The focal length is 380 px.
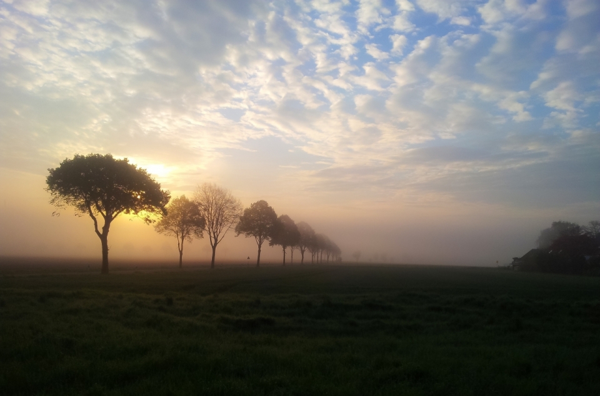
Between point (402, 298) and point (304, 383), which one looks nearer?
point (304, 383)

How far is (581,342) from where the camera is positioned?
14.7m

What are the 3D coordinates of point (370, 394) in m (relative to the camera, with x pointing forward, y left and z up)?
(7.99, -1.50, -4.18)

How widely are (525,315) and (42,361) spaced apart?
2235 centimetres

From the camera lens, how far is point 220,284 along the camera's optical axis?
1299 inches

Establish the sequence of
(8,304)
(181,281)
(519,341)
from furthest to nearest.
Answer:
(181,281) > (8,304) > (519,341)

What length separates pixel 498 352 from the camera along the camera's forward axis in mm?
12133

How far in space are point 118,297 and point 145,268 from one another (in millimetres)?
50057

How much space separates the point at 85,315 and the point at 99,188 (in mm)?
29118

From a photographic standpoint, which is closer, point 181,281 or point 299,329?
point 299,329

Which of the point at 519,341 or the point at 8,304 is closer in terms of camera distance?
the point at 519,341

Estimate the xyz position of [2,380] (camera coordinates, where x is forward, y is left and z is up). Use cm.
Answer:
(825, 652, -401)

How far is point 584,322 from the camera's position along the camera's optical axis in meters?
19.1

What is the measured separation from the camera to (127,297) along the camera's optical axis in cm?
2242

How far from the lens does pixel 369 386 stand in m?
8.46

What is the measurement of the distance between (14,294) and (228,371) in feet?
59.3

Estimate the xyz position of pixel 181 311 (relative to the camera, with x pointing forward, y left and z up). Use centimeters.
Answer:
(1911, 602, -577)

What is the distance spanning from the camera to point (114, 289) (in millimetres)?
27141

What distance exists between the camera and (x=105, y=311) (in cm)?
1722

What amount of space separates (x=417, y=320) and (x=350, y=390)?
1229 centimetres

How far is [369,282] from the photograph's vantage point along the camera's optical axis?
41.4m

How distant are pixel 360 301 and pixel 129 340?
14.6 meters

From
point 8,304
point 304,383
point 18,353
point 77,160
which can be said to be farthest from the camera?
point 77,160
